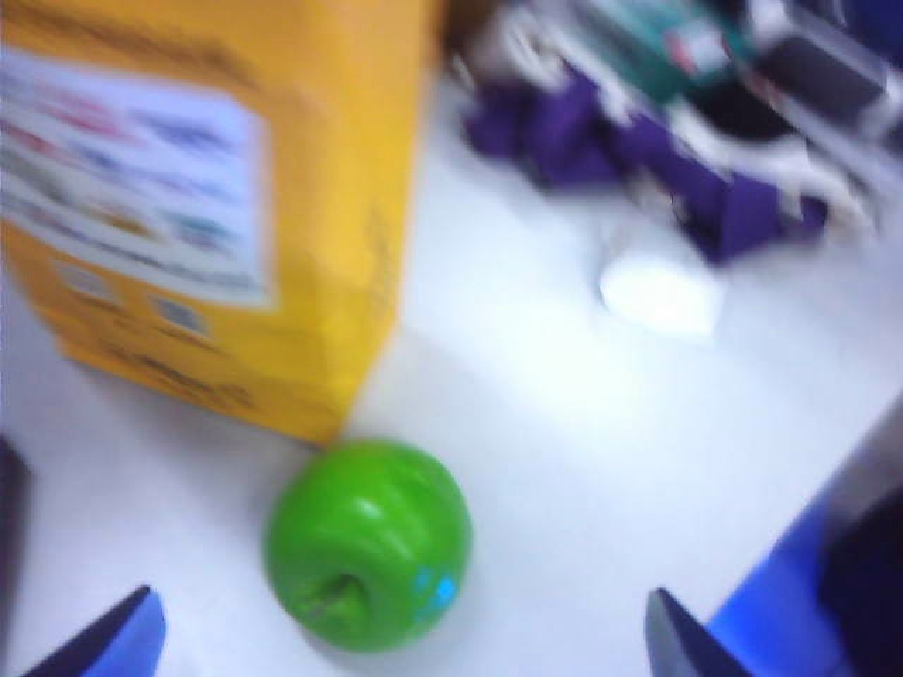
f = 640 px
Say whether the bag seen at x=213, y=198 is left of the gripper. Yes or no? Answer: Yes
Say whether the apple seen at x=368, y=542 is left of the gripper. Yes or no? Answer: Yes
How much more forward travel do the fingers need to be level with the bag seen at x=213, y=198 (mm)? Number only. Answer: 125
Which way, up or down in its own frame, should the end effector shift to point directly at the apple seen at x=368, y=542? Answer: down
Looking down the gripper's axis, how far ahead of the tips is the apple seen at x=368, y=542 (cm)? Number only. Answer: 9.8
